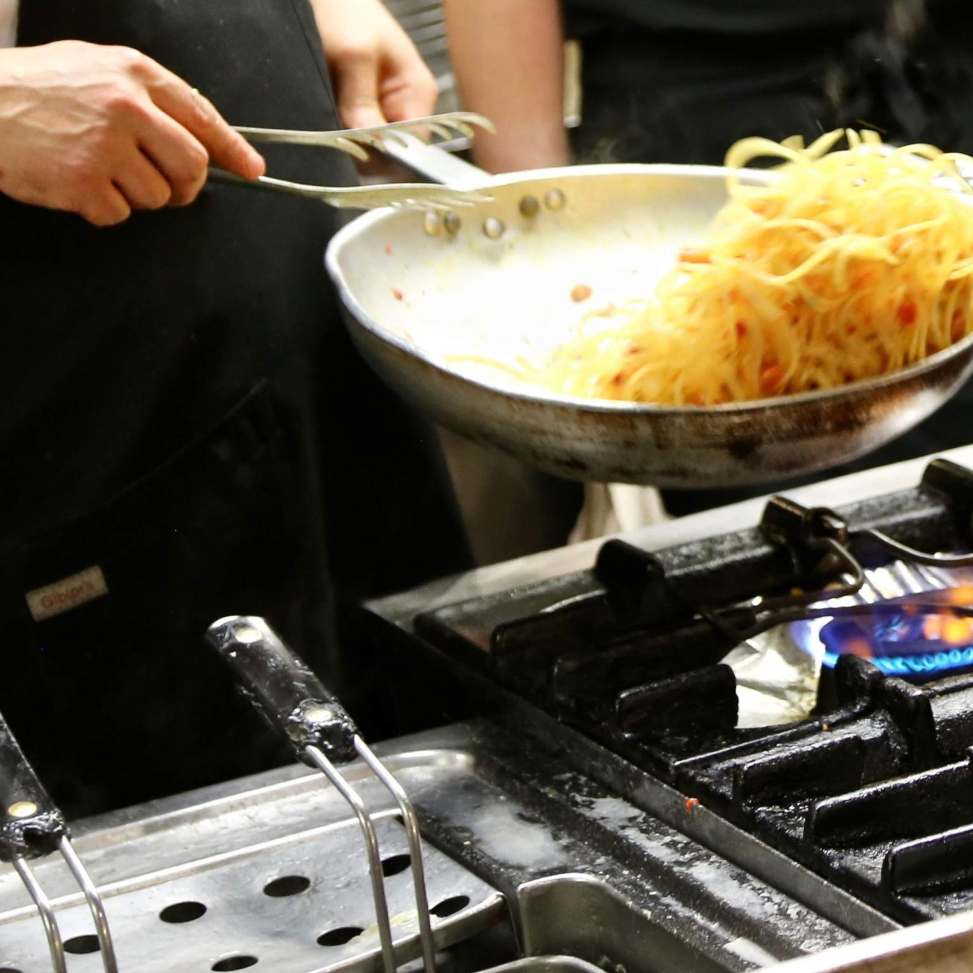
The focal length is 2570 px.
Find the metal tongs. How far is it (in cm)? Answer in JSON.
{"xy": [356, 149], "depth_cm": 120.3}
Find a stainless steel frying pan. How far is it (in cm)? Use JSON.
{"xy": [534, 308], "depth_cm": 128.4}
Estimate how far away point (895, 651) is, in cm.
106.4
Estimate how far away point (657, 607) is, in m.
1.122
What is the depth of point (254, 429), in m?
1.340
